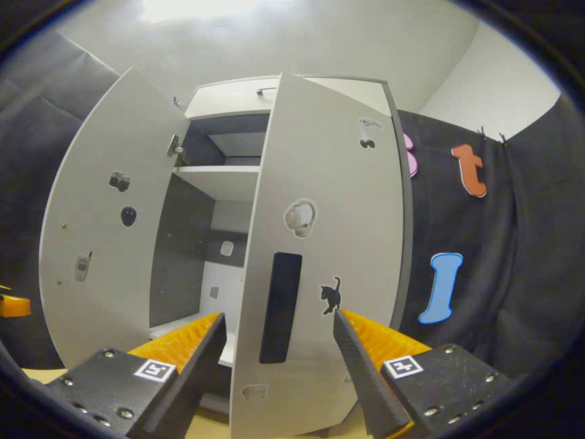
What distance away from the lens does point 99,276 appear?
9.23 inches

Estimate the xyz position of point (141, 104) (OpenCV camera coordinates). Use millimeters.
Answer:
(-268, -240, 270)

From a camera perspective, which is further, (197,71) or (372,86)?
(197,71)

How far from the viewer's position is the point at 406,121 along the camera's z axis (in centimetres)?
73.1

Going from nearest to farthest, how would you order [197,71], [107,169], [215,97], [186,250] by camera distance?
1. [107,169]
2. [215,97]
3. [186,250]
4. [197,71]

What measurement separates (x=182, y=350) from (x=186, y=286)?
1.812 ft

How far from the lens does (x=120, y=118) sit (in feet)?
0.77

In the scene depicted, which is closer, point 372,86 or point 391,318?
point 391,318

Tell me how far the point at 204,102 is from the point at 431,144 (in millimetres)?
820

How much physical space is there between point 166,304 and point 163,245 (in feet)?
0.61

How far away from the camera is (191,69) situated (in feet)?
3.47

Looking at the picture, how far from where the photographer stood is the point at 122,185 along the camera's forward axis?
0.28 meters

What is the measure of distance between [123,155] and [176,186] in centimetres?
20.3

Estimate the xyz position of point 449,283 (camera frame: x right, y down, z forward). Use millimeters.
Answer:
(584, 258, 616)

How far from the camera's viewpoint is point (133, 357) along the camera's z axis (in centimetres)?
6.0

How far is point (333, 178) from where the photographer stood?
281 mm

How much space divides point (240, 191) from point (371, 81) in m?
0.50

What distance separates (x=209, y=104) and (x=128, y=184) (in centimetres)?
31.5

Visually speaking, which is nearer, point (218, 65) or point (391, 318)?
point (391, 318)

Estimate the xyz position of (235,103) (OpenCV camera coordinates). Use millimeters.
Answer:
(-131, -320, 444)

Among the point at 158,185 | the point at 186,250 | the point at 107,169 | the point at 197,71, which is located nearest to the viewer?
the point at 107,169

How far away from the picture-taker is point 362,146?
31.7 centimetres

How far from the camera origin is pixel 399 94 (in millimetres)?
1496
